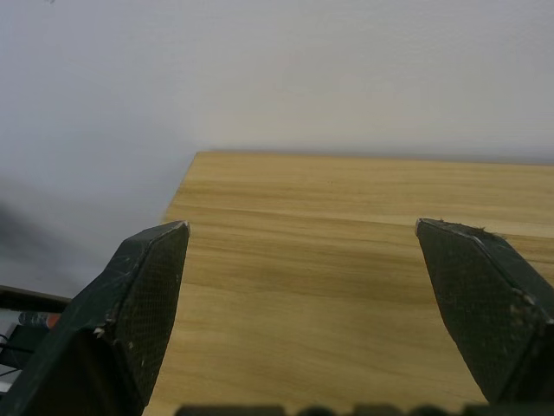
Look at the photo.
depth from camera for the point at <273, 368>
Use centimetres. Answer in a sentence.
The z-distance from the camera to the point at <273, 368> is 15.7 centimetres.
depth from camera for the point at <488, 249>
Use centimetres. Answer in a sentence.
The z-distance from the camera to the point at <488, 249> is 7.4 centimetres.
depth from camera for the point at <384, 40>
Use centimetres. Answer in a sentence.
The z-distance from the camera to the point at <384, 40> is 18.3 centimetres.
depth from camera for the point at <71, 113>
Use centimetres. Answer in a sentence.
The z-distance from the camera to the point at <71, 113> is 28.9 centimetres.
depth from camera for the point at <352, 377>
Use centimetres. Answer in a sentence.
The z-distance from the camera to the point at <352, 377> is 14.6 centimetres.
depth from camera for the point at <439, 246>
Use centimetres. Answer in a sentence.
The z-distance from the camera to the point at <439, 246> is 9.1 centimetres.
